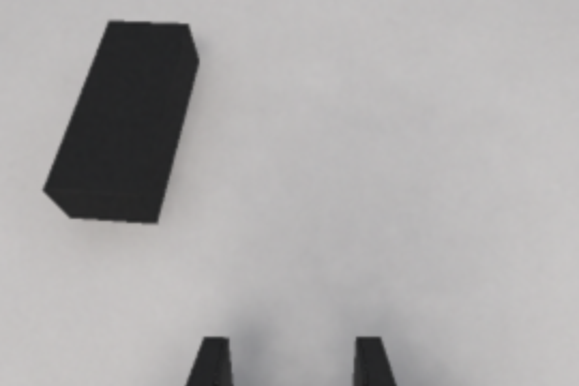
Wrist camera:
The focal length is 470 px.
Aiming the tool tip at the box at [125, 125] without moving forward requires 2.4 in left and 1.7 in up.
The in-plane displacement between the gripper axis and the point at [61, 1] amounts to 4.5 in left and 3.2 in up.
